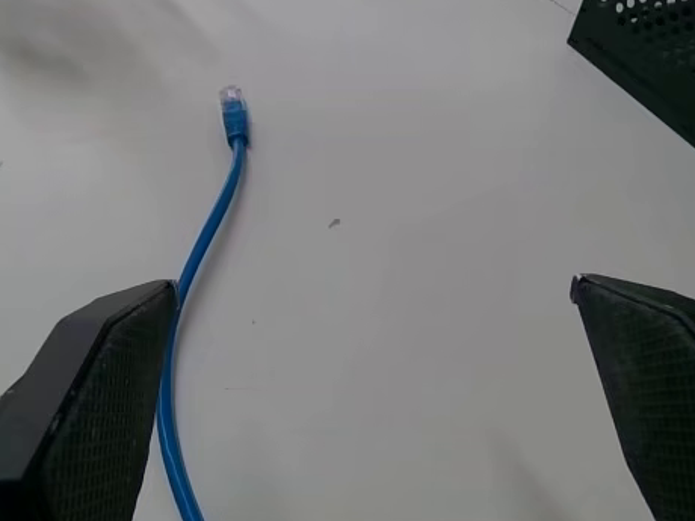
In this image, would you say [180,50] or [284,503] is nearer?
[284,503]

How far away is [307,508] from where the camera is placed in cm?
16.3

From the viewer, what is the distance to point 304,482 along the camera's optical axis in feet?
0.551

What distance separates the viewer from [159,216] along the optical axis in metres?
0.233

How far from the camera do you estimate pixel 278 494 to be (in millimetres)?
165

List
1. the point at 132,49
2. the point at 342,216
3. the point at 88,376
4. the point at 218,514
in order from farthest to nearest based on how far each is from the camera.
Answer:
the point at 132,49
the point at 342,216
the point at 218,514
the point at 88,376

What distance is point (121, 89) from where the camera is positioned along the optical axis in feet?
0.933

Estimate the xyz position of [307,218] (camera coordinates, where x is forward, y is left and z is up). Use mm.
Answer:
(237, 16, 17)

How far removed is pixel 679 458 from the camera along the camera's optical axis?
7.7 centimetres

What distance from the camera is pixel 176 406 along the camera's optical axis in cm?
18.1

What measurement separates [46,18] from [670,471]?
0.356m

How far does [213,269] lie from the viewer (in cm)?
21.7

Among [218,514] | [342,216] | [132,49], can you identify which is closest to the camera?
[218,514]

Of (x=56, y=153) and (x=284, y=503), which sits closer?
(x=284, y=503)

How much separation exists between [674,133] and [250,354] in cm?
23.3

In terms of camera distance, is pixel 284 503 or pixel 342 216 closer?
pixel 284 503

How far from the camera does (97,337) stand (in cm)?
7.3

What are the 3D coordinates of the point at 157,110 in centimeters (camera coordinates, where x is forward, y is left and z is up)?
(27.6, 9.0, 7.1)

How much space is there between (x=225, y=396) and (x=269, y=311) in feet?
0.115

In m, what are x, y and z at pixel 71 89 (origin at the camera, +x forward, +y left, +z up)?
(0.282, 0.135, 0.084)

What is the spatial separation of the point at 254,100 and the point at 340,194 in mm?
75

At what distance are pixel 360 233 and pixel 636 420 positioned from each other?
0.508 ft

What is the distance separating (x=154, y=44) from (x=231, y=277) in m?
0.165
